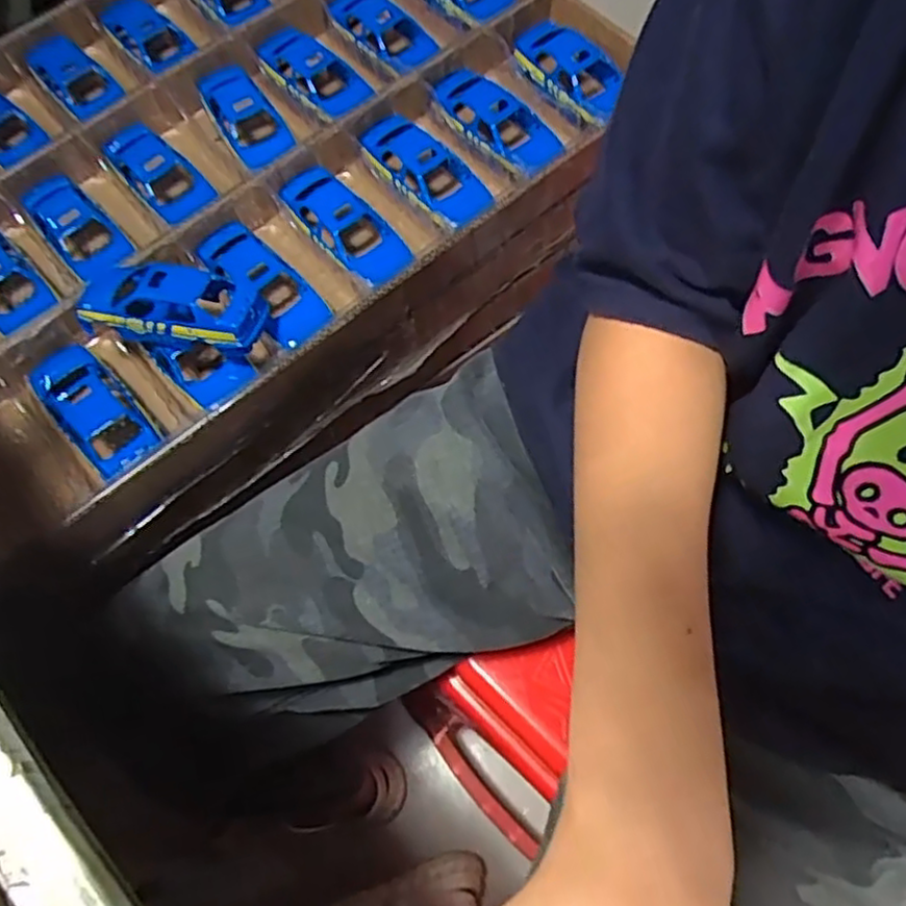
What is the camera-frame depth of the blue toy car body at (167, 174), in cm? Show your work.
Opposite edges: (120, 132), (197, 214)
Actual size parallel to the image plane ~ 9.2 cm
Apparent size = sqrt((197 - 120)**2 + (214 - 132)**2) = 112 px
Focal length ~ 720 px
Depth = focal length * actual size / apparent size = 720 * 9.2 / 112 = 59.1 cm
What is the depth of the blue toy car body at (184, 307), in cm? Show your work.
Opposite edges: (79, 298), (269, 318)
Actual size parallel to the image plane ~ 13.5 cm
Apparent size = sqrt((269 - 79)**2 + (318 - 298)**2) = 191 px
Depth = focal length * actual size / apparent size = 720 * 13.5 / 191 = 50.9 cm
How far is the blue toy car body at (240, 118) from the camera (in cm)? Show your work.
Opposite edges: (211, 73), (275, 160)
Actual size parallel to the image plane ~ 9.1 cm
Apparent size = sqrt((275 - 211)**2 + (160 - 73)**2) = 108 px
Depth = focal length * actual size / apparent size = 720 * 9.1 / 108 = 60.7 cm
